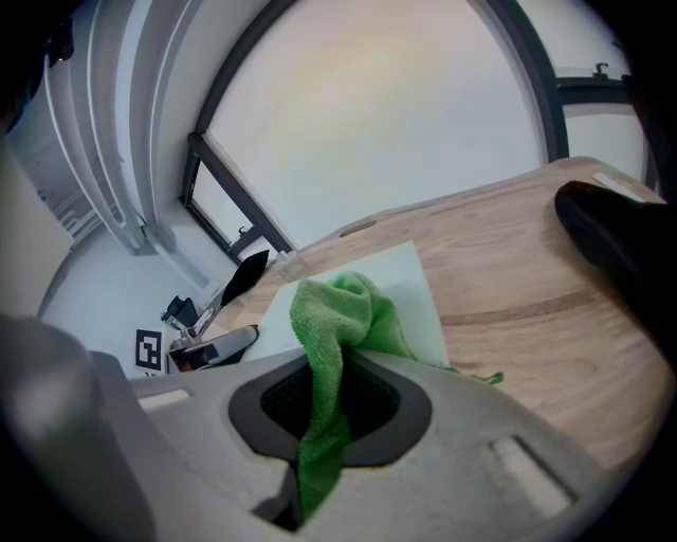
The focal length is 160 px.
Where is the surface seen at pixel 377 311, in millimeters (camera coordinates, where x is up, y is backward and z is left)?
(-30, -105, -28)

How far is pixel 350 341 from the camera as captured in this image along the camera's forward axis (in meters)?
0.091

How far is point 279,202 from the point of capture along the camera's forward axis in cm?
99.5

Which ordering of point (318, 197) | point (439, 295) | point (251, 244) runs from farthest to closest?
point (251, 244) > point (318, 197) > point (439, 295)

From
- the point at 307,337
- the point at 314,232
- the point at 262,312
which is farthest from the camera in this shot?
the point at 314,232

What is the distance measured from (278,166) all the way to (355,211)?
1.683 ft

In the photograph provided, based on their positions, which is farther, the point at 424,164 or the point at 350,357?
the point at 424,164

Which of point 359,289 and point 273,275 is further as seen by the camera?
point 273,275

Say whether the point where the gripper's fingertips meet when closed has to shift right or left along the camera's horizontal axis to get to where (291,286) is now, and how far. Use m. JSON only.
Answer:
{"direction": "left", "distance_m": 0.069}

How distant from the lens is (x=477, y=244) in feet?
0.572

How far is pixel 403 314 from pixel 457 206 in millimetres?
272

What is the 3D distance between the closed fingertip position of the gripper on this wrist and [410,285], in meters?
0.090

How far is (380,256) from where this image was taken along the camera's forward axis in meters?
0.193

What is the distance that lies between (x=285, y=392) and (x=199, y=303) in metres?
2.407

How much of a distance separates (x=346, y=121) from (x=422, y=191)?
17.76 inches

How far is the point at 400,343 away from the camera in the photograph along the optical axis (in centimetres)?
10.1

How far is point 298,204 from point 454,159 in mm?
854

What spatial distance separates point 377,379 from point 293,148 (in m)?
0.944

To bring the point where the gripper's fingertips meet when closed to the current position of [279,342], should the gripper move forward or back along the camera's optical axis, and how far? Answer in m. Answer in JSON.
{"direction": "forward", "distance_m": 0.068}

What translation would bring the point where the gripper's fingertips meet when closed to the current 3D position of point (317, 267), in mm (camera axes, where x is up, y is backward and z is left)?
(56, -298, 38)

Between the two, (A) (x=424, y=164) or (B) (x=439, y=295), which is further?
(A) (x=424, y=164)

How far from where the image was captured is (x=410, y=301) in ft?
0.418

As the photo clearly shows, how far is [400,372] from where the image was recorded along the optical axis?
6.5 centimetres

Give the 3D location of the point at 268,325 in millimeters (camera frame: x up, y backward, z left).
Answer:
(-84, -218, 99)

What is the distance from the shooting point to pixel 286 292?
261 mm

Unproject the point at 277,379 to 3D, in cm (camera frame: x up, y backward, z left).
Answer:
(-4.8, -5.8, 2.5)

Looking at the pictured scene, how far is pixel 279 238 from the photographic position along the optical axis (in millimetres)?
1183
